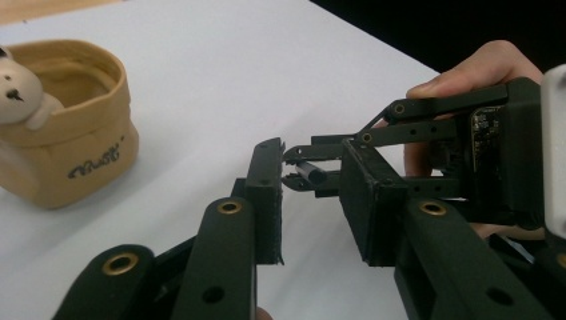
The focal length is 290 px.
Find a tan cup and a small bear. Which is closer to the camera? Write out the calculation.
Tan cup: pixel (63, 159), depth ≈ 16.2 cm
Small bear: pixel (28, 104), depth ≈ 12.9 cm
Compare the depths: 12.9 < 16.2
Closer: small bear
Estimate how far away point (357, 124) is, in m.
0.33
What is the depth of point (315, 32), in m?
0.45
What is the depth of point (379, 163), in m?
0.09
